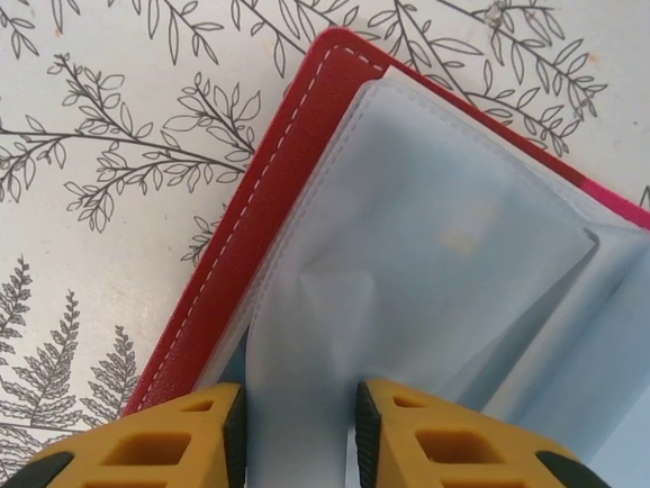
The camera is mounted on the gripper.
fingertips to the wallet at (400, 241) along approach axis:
9 millimeters
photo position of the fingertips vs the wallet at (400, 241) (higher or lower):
lower
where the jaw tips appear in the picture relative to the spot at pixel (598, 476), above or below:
above
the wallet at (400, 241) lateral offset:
19 millimeters right
